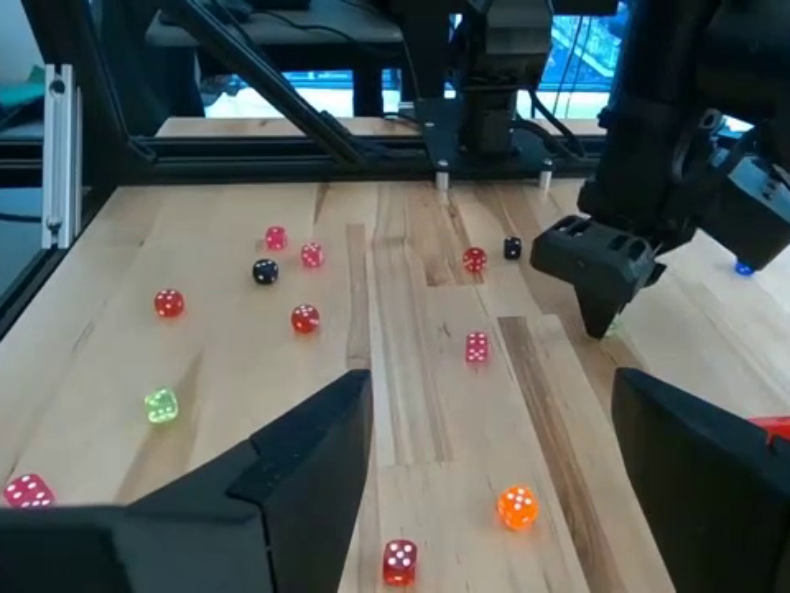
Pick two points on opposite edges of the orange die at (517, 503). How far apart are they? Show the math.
Real size ≈ 1.9 cm
Endpoints: (517, 486), (517, 529)
Size in pixels = 529 - 486 = 43 px
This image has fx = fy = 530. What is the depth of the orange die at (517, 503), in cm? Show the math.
Distance from the camera = focal length × real size / size in pixels = 530 × 1.9 / 43 = 23.4 cm
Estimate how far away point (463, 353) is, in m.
0.34
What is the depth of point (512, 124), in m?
0.55
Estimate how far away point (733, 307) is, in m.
0.40
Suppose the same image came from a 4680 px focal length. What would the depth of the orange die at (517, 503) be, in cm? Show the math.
Distance from the camera = focal length × real size / size in pixels = 4680 × 1.9 / 43 = 206.8 cm
